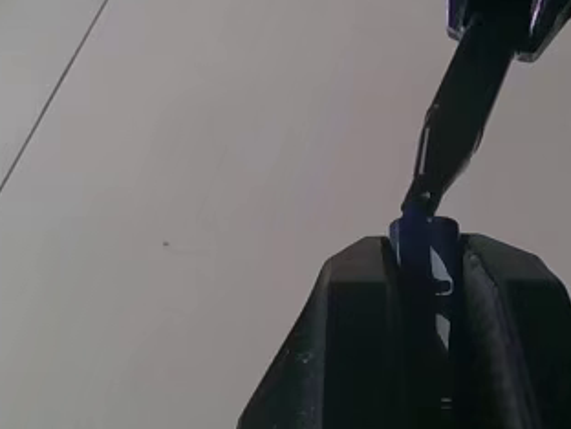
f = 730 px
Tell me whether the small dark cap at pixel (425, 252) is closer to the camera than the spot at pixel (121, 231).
Yes

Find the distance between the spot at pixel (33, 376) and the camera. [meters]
It's 0.194 m away.

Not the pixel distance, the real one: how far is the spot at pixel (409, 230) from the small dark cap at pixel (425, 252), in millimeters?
It's about 4 mm.

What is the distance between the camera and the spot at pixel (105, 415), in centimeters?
It's about 18.0 cm away.

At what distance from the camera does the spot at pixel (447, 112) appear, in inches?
It's about 4.4 in away.

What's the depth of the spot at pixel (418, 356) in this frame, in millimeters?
About 85 mm from the camera.

